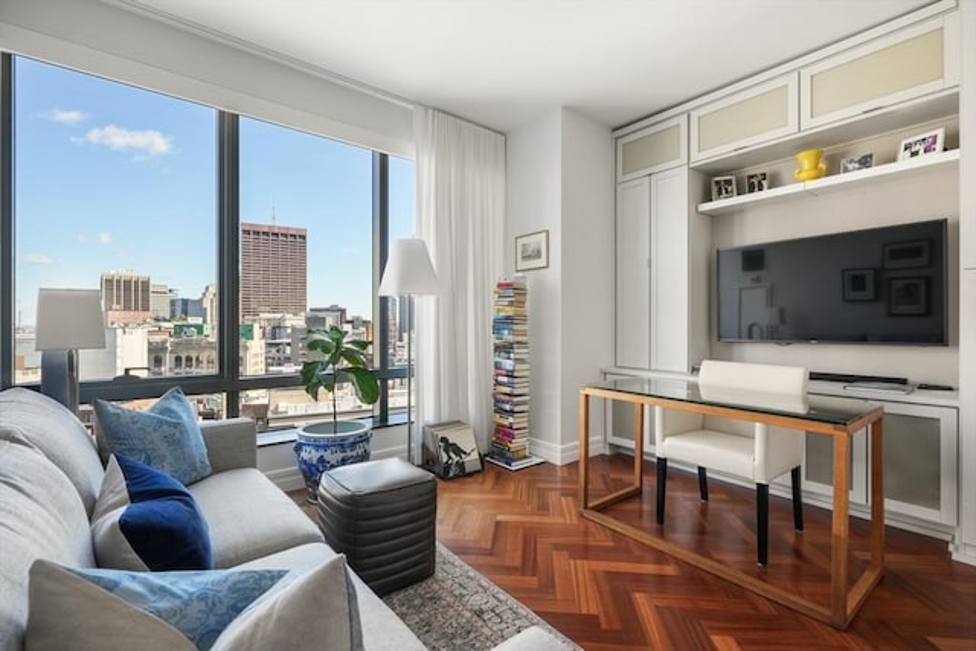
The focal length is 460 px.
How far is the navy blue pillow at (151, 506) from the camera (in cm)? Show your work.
Endpoints: (91, 525), (208, 525)
Actual span: about 25.7 cm
Apparent span = 208 - 91 = 117 px
Distance from the camera = focal length * actual span / apparent span = 460 * 25.7 / 117 = 101.0 cm
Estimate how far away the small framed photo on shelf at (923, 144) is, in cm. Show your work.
Endpoints: (898, 149), (944, 139)
Actual span: about 25.4 cm
Apparent span = sqrt((944 - 898)^2 + (149 - 139)^2) = 47 px
Distance from the camera = focal length * actual span / apparent span = 460 * 25.4 / 47 = 248.6 cm
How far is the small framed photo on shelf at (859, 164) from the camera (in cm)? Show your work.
Endpoints: (839, 167), (873, 159)
Actual span: about 20.4 cm
Apparent span = sqrt((873 - 839)^2 + (167 - 159)^2) = 35 px
Distance from the camera = focal length * actual span / apparent span = 460 * 20.4 / 35 = 268.1 cm
